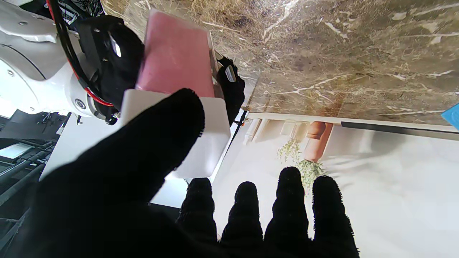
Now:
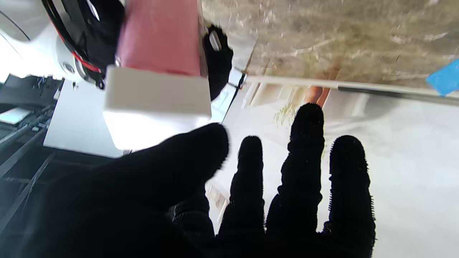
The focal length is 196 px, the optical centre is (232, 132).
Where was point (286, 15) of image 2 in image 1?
[288, 56]
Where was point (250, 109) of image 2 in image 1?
[251, 145]
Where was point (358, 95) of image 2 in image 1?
[363, 131]
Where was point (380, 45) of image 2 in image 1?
[383, 83]
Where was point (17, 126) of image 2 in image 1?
[15, 162]
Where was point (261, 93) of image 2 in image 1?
[263, 129]
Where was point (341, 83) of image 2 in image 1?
[344, 119]
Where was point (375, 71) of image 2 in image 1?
[379, 107]
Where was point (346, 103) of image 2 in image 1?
[351, 139]
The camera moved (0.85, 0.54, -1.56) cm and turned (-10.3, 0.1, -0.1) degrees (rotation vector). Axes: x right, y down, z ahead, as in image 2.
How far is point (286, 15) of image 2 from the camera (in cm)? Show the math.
Same point in image 1: (288, 56)
Lens distortion: small
Corrected for the turn = (288, 56) rotated by (10.3, -0.1, 0.1) degrees = (293, 12)
Shift in x = 293 - 286 = 7 px, too small to triangulate
Estimated depth ≈ 36.8 cm
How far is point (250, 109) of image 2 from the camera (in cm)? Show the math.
Same point in image 1: (251, 145)
Lens distortion: small
Corrected for the turn = (251, 145) rotated by (10.3, -0.1, 0.1) degrees = (251, 110)
Shift in x = 251 - 250 = 1 px, too small to triangulate
Estimated depth ≈ 108.1 cm
